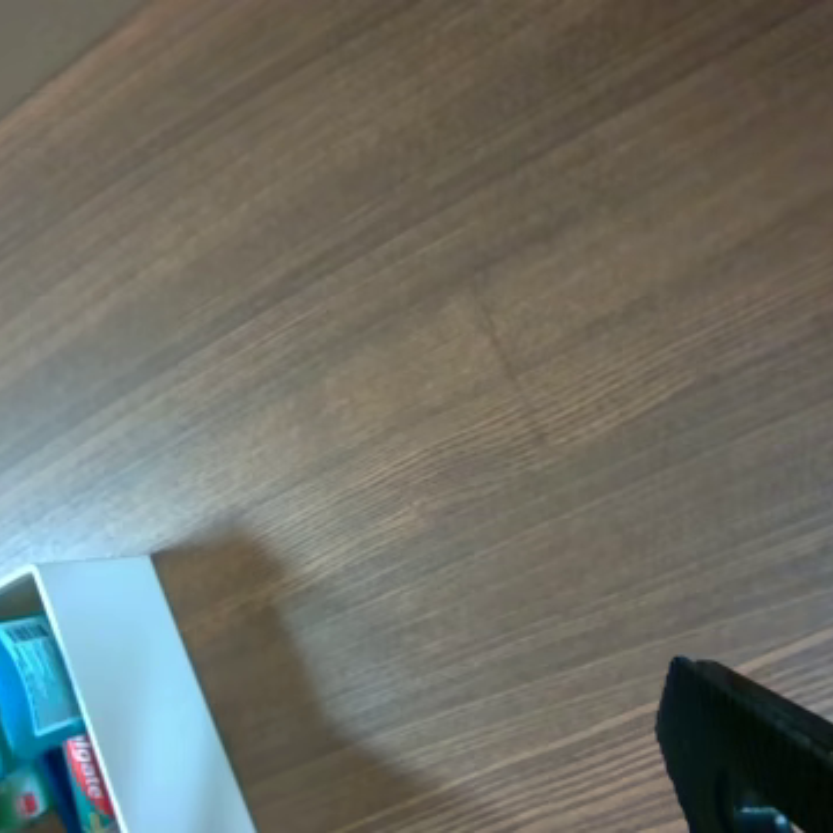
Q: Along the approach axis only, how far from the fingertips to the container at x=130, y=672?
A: About 22 centimetres.
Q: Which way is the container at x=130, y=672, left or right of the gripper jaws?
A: Pretty sure it's left.
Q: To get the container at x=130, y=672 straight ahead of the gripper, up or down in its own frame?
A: Go down.
